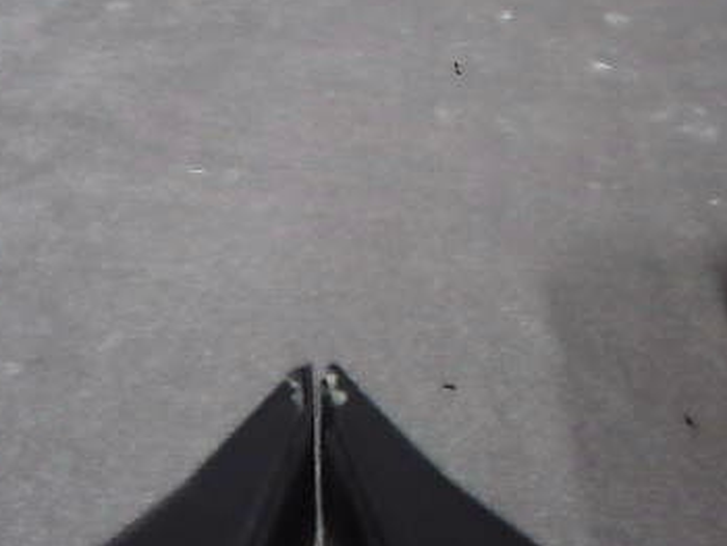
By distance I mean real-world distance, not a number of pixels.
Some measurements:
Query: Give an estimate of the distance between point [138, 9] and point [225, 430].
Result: 0.365 meters
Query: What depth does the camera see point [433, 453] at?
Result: 0.289 meters
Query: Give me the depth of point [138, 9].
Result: 0.573 meters
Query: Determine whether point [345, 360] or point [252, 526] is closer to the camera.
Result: Point [252, 526]
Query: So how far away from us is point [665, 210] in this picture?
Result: 0.402 meters
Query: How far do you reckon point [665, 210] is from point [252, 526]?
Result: 0.345 meters
